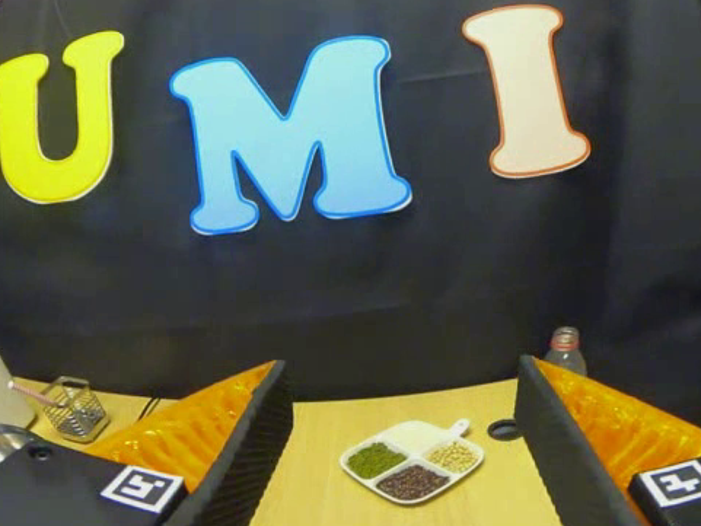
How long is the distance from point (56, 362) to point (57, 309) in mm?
140

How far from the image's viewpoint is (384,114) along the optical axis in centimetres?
66.4

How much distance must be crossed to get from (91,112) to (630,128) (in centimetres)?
90.9

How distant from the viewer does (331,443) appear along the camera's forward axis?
649 millimetres

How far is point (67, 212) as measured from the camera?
734mm

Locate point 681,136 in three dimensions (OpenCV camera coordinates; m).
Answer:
(0.527, -0.205, 0.581)

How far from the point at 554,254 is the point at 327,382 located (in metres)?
0.450

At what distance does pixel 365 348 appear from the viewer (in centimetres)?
76.6

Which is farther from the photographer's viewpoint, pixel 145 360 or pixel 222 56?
pixel 145 360

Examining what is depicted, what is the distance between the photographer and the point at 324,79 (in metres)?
0.652

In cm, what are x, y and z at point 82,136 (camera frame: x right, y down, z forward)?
(-47.5, -22.1, 69.1)

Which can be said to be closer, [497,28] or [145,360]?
[497,28]

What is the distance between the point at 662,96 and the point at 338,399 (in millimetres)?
793

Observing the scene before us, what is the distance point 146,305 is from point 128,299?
0.123 ft

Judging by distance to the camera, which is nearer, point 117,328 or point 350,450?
point 350,450

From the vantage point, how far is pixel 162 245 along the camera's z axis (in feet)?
2.427

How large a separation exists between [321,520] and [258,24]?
2.608 feet

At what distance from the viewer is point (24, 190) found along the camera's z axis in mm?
723

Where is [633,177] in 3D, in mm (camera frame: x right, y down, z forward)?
(452, -139, 637)

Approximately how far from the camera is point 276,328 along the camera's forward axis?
76.7 cm

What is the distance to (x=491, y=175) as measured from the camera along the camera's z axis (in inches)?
26.67
